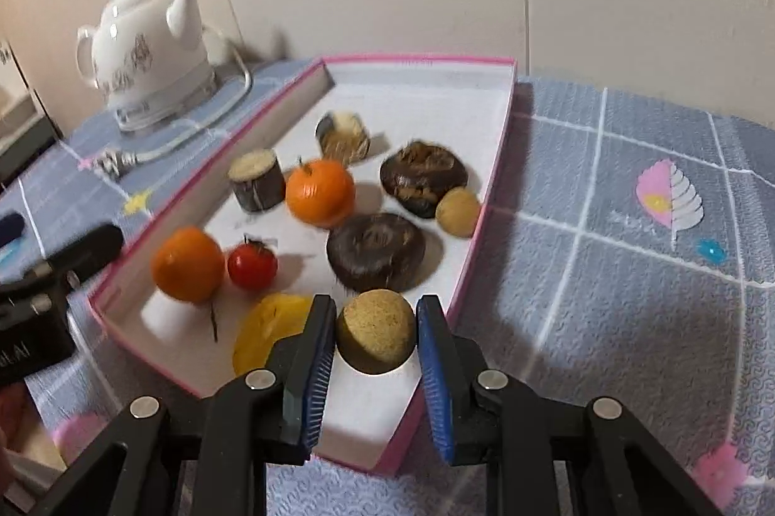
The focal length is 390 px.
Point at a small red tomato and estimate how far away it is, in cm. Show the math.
Position in the image: (252, 264)
Endpoints: (234, 248), (270, 284)
Size in the image = sqrt((270 - 234)^2 + (284 - 248)^2) = 51 px
Actual size ≈ 2.6 cm
Distance from the camera = focal length * actual size / size in the image = 390 * 2.6 / 51 = 19.9 cm
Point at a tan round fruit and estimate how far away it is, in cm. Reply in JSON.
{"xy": [377, 338], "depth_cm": 10.6}
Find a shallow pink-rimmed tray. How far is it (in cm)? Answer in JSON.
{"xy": [454, 103], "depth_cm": 30.4}
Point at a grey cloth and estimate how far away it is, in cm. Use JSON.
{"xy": [615, 298], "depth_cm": 15.3}
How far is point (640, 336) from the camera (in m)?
0.136
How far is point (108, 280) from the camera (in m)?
0.187
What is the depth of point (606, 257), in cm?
17.1
